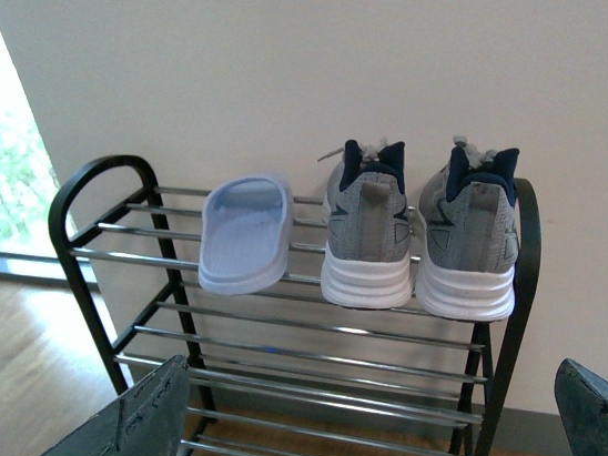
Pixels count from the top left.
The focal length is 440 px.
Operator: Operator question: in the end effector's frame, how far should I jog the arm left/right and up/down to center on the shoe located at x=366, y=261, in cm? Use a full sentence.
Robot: In the gripper frame, pointing the fingers straight at the shoe located at x=366, y=261 calls for a shift of 1.7 centimetres right and 10.9 centimetres down.
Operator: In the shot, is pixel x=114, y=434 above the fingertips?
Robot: No.
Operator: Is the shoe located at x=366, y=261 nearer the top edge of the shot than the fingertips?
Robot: Yes.
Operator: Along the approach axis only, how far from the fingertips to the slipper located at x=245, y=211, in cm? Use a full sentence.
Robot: Depth-wise, along the approach, the slipper located at x=245, y=211 lies in front of the fingers by 38.5 centimetres.
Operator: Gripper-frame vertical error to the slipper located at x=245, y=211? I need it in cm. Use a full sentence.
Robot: The gripper's vertical error to the slipper located at x=245, y=211, expressed in its own frame, is 12.0 centimetres down.
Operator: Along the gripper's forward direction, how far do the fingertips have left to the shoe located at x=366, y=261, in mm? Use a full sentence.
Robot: The axial distance from the jaws to the shoe located at x=366, y=261 is 251 millimetres.
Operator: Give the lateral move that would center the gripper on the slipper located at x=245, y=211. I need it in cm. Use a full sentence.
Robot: Relative to the jaws, the side-to-side position of the slipper located at x=245, y=211 is 11.0 centimetres left.
